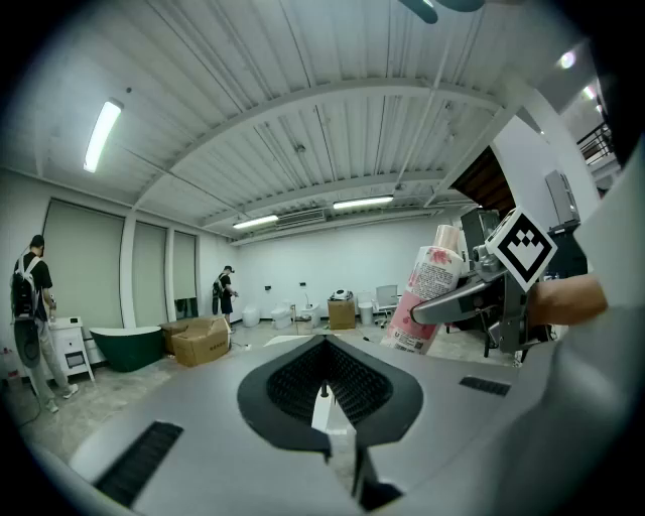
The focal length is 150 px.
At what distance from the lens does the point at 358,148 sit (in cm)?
191.0

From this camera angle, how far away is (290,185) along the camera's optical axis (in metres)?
2.693

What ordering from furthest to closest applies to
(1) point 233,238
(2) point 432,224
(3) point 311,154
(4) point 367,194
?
(1) point 233,238 > (2) point 432,224 > (4) point 367,194 > (3) point 311,154

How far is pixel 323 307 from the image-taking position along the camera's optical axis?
4.118 metres

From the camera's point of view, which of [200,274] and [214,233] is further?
[214,233]

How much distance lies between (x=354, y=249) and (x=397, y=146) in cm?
266.4

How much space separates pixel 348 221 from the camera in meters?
3.732

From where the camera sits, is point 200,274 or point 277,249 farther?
point 277,249

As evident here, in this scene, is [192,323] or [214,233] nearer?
[192,323]

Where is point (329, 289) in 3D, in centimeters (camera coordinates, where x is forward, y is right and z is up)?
(412.0, 18.3, -88.6)

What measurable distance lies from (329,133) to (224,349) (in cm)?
368.5

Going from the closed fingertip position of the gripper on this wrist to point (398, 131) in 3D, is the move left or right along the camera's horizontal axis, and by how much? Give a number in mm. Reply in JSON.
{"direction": "right", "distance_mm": 1014}

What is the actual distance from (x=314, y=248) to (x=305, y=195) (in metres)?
1.778

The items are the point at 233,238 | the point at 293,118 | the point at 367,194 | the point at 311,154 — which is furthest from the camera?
the point at 233,238

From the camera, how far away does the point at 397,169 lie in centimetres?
240.2

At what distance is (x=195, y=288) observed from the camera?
3.204 meters

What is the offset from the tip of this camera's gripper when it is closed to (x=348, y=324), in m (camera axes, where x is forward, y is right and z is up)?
(3.110, 0.570, -1.438)

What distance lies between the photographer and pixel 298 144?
5.767 feet

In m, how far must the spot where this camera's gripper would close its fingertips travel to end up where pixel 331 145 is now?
2.362

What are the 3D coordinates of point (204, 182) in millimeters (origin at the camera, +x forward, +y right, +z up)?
(2059, -2023, 1283)

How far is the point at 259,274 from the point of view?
4535 millimetres

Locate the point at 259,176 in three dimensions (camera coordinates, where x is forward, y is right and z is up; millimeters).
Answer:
(2278, -1058, 1364)

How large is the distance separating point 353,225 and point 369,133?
102.37 inches

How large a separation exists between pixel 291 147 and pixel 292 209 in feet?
6.029

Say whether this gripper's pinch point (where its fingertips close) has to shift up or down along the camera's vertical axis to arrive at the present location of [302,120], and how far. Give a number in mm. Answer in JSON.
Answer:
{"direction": "up", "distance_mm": 1638}

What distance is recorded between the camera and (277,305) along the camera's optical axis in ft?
13.216

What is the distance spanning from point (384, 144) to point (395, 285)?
2.565m
